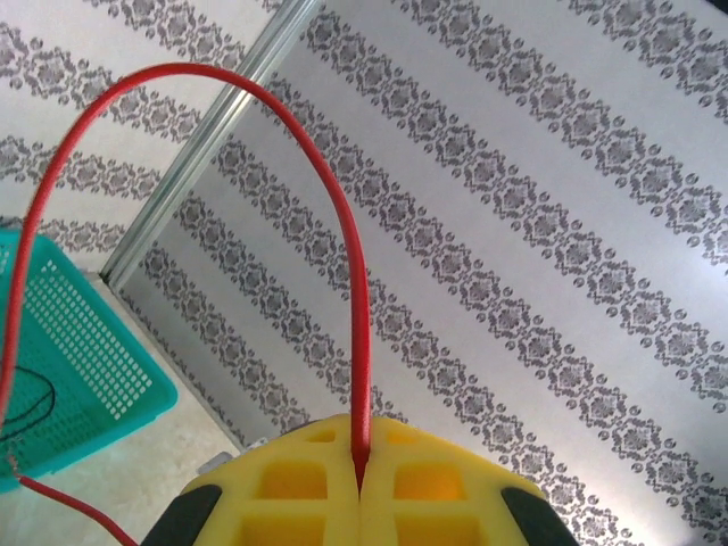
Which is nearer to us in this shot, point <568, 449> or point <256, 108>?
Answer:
point <568, 449>
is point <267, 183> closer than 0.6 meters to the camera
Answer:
nope
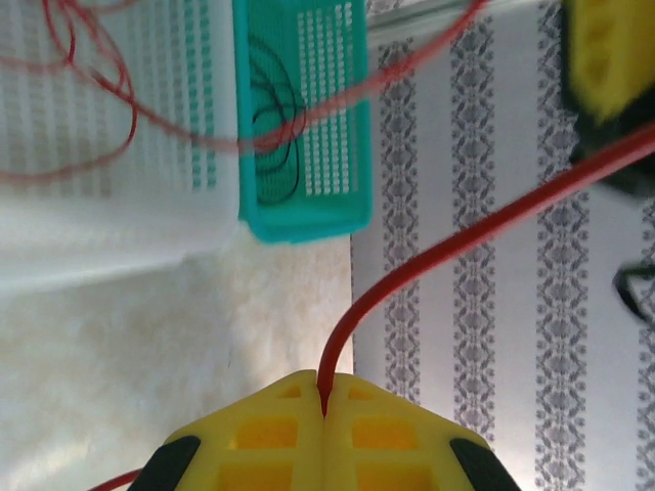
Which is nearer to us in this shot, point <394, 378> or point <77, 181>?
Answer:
point <77, 181>
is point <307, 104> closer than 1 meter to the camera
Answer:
yep
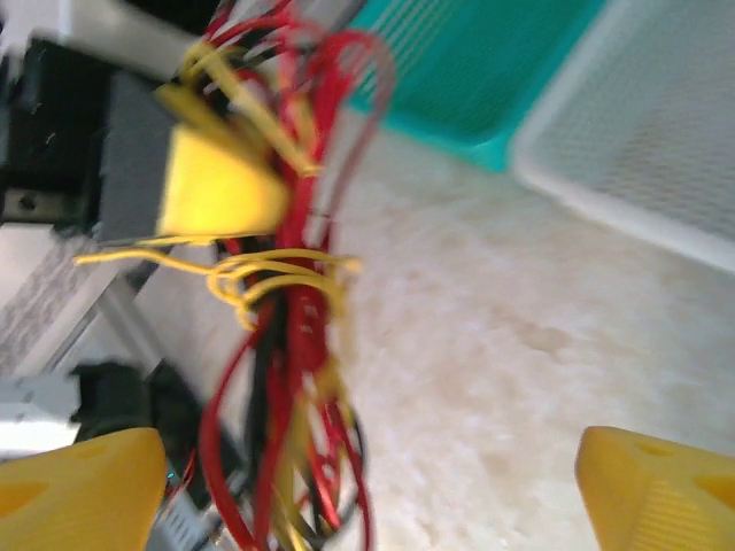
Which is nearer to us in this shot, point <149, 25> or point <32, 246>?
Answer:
point <149, 25>
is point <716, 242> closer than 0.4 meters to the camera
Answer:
yep
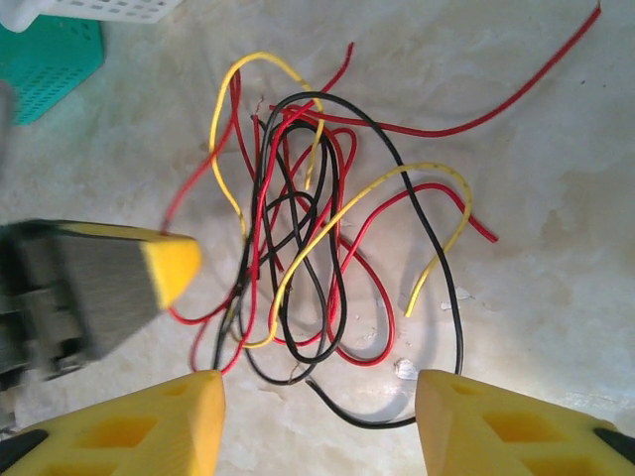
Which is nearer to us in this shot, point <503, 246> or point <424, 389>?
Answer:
point <424, 389>
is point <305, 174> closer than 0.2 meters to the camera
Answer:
nope
